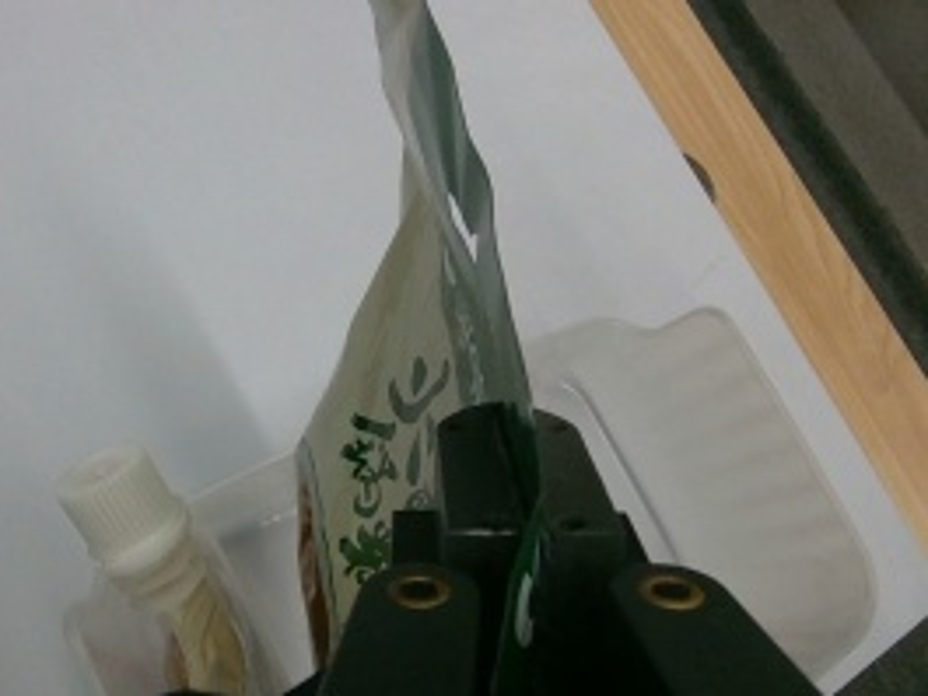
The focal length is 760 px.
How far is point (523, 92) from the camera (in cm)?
38.7
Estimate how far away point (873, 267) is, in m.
1.244
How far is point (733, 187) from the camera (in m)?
0.434
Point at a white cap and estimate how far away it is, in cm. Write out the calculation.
Position in the image: (124, 512)
Edge pixels: (86, 458), (182, 592)
Size in pixels = √((182 − 86)² + (592 − 458)²) = 165 px
True size ≈ 3.0 cm
Depth = focal length × true size / size in pixels = 760 × 3.0 / 165 = 13.8 cm
